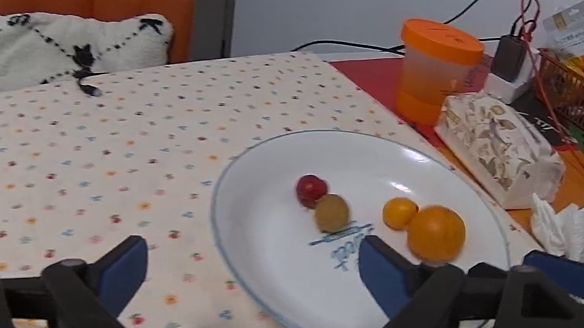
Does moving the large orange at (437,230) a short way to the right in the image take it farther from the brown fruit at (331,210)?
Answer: yes
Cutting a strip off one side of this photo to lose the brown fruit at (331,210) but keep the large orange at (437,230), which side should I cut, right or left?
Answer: left
